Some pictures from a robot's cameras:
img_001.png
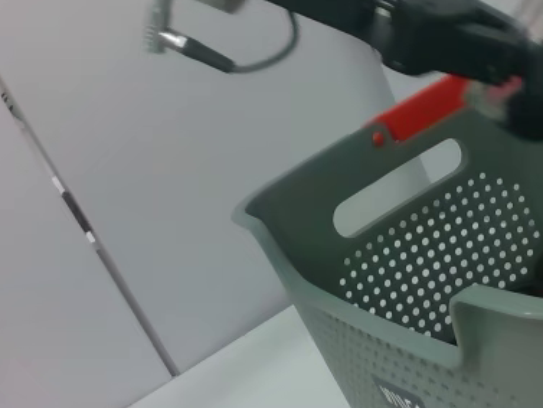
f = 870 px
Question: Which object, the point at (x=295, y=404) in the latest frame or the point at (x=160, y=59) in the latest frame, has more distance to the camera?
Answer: the point at (x=160, y=59) in the latest frame

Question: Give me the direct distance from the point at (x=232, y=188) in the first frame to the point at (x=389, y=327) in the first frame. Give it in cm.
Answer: 48.0 cm

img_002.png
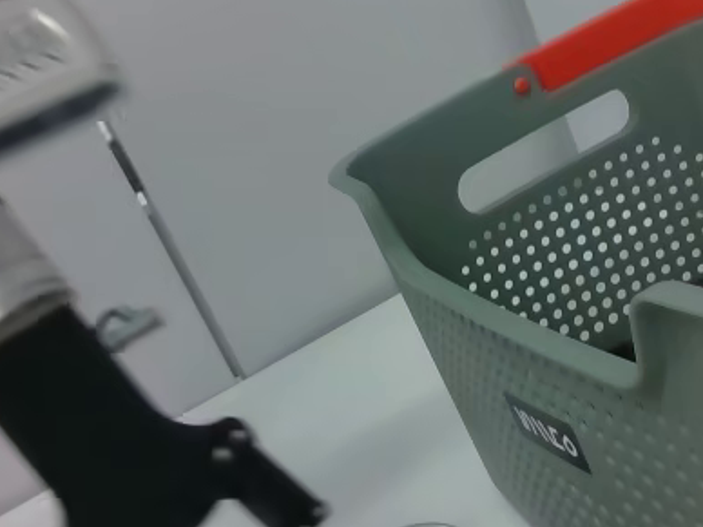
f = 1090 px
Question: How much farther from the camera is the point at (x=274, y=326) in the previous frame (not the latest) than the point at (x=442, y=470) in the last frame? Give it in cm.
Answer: 24.1 cm

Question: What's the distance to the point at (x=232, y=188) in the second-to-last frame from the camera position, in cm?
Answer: 85.1 cm

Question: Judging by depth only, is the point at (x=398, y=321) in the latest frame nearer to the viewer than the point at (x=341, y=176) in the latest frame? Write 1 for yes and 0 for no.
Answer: 0

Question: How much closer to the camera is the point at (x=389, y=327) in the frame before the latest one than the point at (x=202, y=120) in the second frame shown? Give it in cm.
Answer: 40.8 cm

